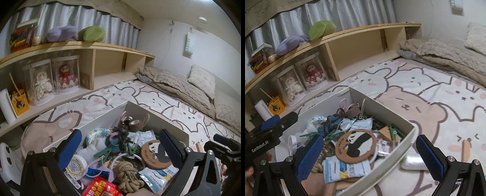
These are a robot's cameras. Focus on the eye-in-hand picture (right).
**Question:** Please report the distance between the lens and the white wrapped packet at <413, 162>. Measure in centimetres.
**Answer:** 20.3

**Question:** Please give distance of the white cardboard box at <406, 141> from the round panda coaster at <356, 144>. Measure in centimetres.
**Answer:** 10.7

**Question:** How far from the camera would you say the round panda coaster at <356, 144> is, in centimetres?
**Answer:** 22.0

